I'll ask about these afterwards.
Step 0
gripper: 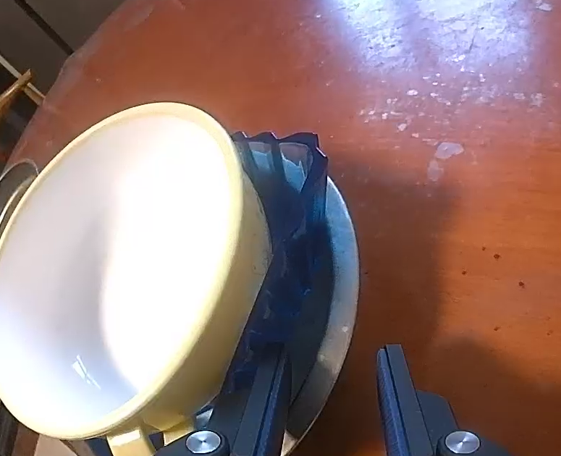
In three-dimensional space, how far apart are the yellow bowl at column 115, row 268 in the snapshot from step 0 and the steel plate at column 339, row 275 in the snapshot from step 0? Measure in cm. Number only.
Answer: 8.8
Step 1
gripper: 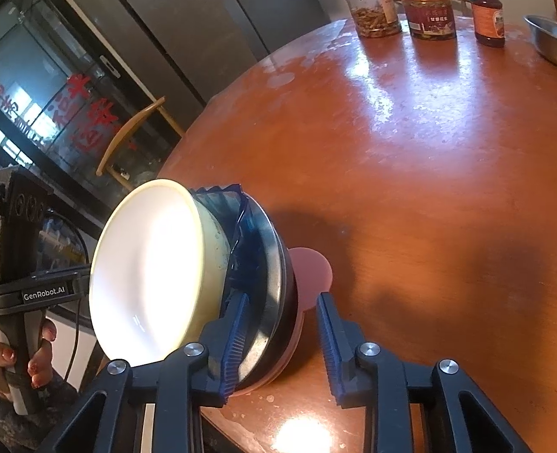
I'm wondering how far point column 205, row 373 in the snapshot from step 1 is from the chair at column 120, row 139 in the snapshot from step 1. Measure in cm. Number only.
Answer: 126.7
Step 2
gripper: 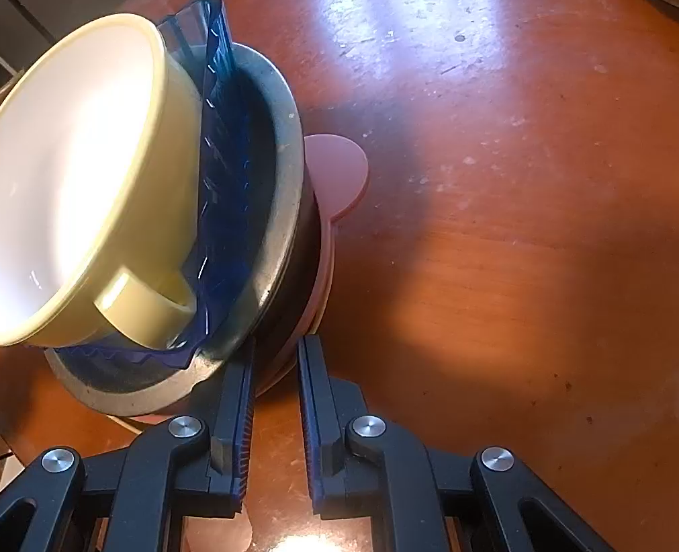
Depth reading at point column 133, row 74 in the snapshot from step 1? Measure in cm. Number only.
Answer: 121.7
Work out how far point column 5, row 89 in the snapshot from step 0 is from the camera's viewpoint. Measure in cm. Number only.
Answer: 157.1
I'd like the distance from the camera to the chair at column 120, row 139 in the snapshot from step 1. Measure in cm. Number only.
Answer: 101.4
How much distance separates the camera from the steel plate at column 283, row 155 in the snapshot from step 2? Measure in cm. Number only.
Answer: 11.1
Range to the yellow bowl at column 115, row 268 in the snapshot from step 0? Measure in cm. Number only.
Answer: 16.4
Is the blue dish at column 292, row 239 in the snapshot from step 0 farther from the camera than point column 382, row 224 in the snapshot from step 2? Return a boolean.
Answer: False
